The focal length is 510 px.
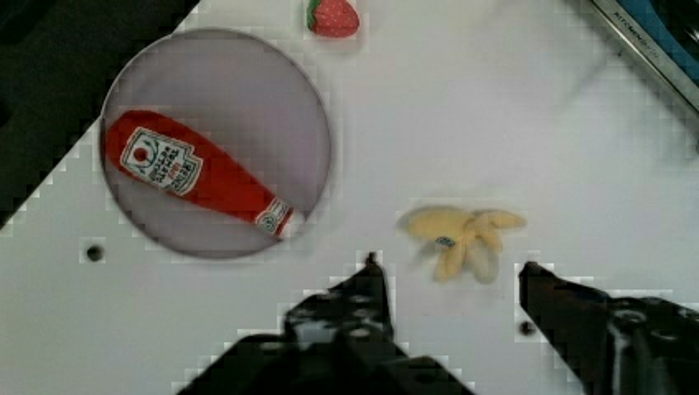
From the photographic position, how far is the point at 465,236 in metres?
0.575

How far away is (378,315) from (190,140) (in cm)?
42.9

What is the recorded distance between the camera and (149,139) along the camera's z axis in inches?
19.49

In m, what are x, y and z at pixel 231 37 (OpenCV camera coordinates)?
(-0.136, -0.164, 0.545)

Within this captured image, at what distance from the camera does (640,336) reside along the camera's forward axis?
0.377ft

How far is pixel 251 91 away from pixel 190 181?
12.0cm

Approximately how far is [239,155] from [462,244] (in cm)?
26.6

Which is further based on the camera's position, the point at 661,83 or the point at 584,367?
the point at 661,83

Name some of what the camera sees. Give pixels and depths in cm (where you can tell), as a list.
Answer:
- banana [460,237]: 57.4 cm
- white table [495,106]

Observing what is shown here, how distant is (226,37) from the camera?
0.544 meters

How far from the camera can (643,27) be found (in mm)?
551

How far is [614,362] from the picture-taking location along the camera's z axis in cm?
12.2

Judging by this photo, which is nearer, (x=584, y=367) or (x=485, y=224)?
(x=584, y=367)

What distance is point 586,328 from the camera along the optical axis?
0.136m

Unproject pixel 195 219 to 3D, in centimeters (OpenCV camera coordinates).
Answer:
(-17.6, 3.2, 55.1)

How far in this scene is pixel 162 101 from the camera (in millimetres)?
526

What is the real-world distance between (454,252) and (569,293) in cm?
43.1
